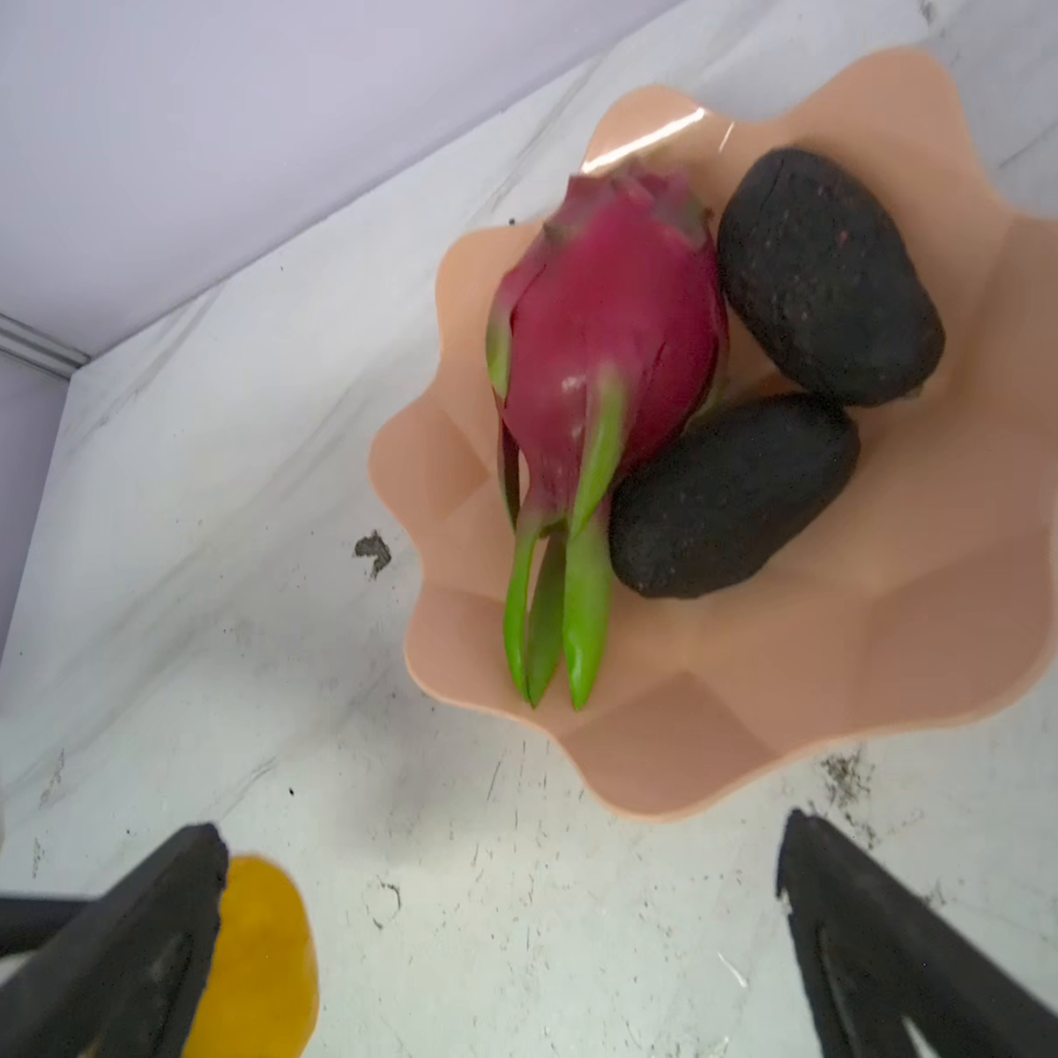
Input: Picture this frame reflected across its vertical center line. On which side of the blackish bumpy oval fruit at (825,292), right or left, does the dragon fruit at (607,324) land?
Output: right
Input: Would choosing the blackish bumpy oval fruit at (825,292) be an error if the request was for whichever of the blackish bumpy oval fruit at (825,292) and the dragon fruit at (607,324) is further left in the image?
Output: yes
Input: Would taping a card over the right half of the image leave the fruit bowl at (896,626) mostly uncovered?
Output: no
